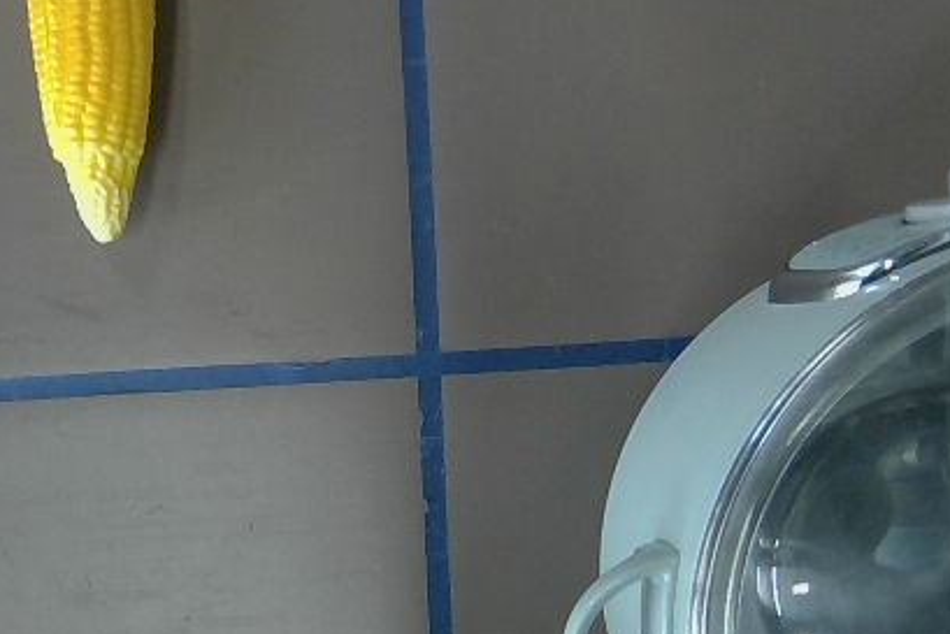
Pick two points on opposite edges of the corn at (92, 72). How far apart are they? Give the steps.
True size ≈ 4.4 cm
Edge pixels: (36, 75), (154, 69)
Apparent size = √((154 − 36)² + (75 − 69)²) = 118 px
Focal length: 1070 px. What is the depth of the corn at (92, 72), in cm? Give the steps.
Depth = focal length × true size ÷ apparent size = 1070 × 4.4 ÷ 118 = 39.9 cm
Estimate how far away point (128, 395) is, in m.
0.450
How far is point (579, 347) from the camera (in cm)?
44.3
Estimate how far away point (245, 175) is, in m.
0.438
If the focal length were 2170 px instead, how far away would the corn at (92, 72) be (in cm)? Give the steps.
Depth = focal length × true size ÷ apparent size = 2170 × 4.4 ÷ 118 = 80.9 cm
